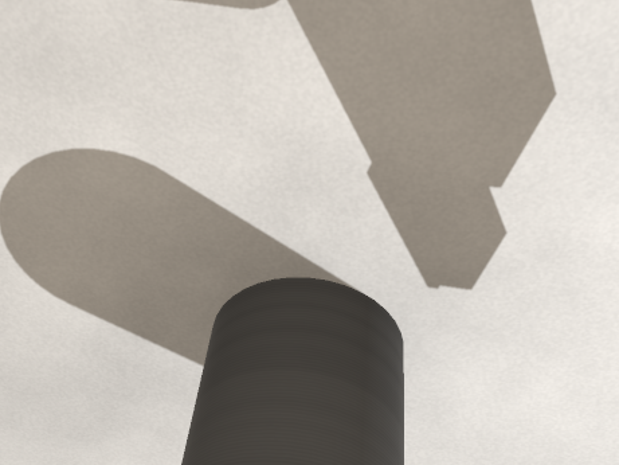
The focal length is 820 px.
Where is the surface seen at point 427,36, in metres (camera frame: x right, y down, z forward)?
(0.016, -0.026, 0.112)

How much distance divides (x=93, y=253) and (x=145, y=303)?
0.047ft

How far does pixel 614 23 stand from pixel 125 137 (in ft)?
0.232

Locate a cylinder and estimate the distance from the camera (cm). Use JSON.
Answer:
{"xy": [293, 453], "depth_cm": 11.7}

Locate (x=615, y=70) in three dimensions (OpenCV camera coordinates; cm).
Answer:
(4.1, -2.2, 11.3)

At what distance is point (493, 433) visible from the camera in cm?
16.8

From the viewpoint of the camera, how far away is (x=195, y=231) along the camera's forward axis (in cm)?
13.8

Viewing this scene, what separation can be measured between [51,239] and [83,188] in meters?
0.015

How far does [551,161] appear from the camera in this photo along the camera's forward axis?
0.405 ft

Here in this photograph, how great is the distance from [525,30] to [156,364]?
95 millimetres

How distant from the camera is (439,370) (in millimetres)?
156

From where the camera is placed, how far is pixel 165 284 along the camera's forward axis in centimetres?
14.8

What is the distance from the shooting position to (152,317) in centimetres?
15.4

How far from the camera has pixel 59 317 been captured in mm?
156

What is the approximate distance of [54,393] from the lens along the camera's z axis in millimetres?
173
